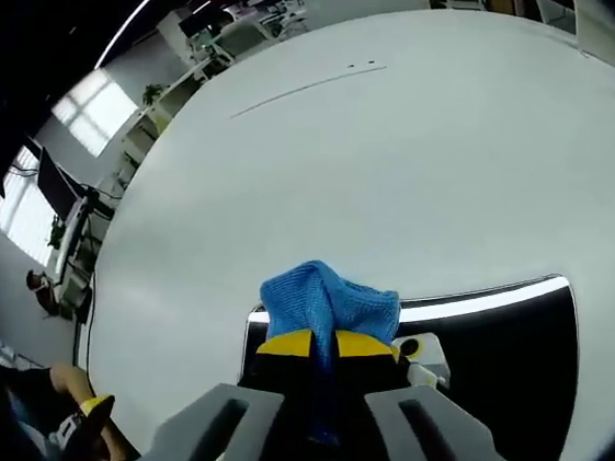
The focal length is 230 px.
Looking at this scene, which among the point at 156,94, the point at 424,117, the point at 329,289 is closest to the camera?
the point at 329,289

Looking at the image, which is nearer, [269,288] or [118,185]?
[269,288]

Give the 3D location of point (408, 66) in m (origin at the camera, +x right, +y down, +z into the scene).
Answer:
(0.153, -0.250, 0.260)

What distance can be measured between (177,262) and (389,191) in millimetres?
235

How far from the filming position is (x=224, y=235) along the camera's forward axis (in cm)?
22.0

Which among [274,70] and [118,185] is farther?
[118,185]

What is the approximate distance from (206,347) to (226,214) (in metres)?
0.137

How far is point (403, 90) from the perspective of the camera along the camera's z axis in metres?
0.230

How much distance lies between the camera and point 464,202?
137 mm

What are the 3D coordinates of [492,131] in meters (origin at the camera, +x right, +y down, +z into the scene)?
(0.177, -0.094, 0.151)

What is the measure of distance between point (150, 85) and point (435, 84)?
4554mm

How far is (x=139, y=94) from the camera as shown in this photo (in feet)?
9.375

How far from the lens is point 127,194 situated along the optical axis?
509 mm

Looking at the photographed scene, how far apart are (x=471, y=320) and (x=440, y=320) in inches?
0.78

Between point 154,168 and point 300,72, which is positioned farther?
point 154,168

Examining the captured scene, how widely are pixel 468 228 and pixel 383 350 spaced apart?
103 millimetres

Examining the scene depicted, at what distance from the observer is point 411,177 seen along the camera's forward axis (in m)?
0.166

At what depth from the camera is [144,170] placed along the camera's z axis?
521 mm

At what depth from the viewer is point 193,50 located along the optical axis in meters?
2.658

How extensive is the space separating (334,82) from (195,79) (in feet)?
12.664

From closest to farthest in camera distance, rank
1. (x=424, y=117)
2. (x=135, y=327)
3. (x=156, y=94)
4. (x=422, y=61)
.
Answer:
(x=424, y=117)
(x=135, y=327)
(x=422, y=61)
(x=156, y=94)

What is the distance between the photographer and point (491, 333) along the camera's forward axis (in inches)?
3.45

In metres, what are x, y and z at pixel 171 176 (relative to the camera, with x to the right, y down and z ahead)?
(-0.254, -0.100, 0.369)
